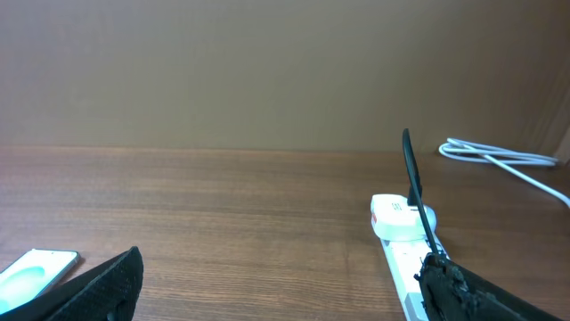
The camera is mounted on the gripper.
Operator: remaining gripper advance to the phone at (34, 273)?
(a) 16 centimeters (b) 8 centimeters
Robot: a
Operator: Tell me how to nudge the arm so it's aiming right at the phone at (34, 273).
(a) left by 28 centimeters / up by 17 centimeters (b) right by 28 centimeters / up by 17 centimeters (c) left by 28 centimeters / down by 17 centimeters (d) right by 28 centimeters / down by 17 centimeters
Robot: c
